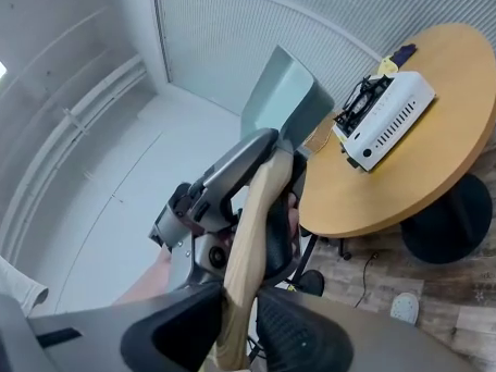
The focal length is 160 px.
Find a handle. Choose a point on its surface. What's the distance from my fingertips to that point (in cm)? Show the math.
Where the fingertips would meet: pixel (232, 276), depth ≈ 10.7 cm
Handle: pixel (244, 279), depth ≈ 9.8 cm
Forward = object depth − fingertip depth = 9.8 − 10.7 = -0.9 cm
Right of the fingertips ≈ 0.8 cm
Down from the fingertips ≈ -0.3 cm
Total distance = √(forward² + right² + down²) = √((-0.9)² + 0.8² + (-0.3)²) = 1.2 cm
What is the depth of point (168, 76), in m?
1.429
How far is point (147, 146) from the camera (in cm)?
157.7
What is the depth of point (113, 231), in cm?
133.3
